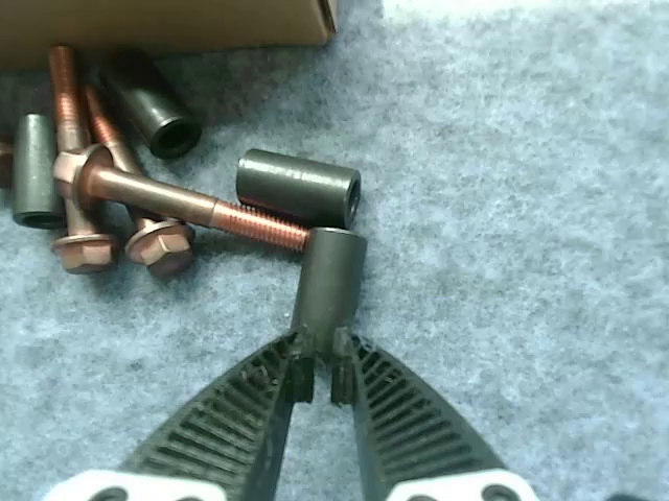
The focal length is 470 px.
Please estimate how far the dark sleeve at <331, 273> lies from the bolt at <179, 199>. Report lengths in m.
0.050
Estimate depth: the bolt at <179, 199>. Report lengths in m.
0.137
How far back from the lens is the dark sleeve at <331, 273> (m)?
0.130
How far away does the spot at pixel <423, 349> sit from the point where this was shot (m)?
0.137
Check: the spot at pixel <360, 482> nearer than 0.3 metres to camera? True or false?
True.
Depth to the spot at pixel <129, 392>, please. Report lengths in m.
0.147
